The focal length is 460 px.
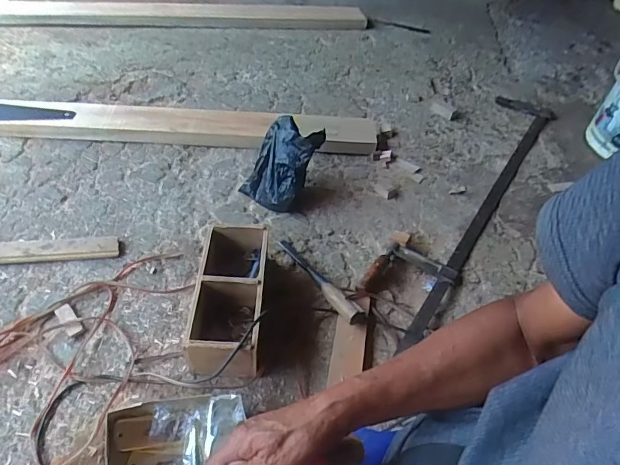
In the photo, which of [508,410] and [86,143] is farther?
[86,143]

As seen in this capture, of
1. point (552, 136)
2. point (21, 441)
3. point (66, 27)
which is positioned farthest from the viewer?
point (66, 27)

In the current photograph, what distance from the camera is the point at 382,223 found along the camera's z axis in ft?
3.791

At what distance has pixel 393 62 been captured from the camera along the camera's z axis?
1732 mm

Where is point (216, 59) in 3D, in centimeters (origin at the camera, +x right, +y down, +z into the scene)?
(-33.0, -60.2, 163.5)

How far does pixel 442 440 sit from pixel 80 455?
561mm

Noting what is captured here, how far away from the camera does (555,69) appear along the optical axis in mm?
1811

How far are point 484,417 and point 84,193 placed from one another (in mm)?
1055

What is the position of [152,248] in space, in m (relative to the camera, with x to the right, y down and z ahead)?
(-0.356, 0.037, 1.013)

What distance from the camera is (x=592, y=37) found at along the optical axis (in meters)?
2.078

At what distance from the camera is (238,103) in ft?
4.655

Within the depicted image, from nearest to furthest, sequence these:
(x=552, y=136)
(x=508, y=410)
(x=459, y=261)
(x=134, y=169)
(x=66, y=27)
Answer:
(x=508, y=410) → (x=459, y=261) → (x=134, y=169) → (x=552, y=136) → (x=66, y=27)

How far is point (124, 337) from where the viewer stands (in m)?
0.854

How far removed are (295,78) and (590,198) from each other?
138.2 cm

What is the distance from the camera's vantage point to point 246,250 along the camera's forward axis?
3.154ft

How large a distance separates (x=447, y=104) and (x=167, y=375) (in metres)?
1.215

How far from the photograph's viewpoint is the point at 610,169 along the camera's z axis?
1.049ft

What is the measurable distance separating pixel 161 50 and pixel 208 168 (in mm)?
662

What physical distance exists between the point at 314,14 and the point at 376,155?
93.1cm

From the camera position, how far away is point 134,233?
3.402 feet

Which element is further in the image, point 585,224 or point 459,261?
point 459,261

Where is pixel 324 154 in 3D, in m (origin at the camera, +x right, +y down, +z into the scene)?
(0.038, -0.219, 1.322)

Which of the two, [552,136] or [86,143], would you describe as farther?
[552,136]
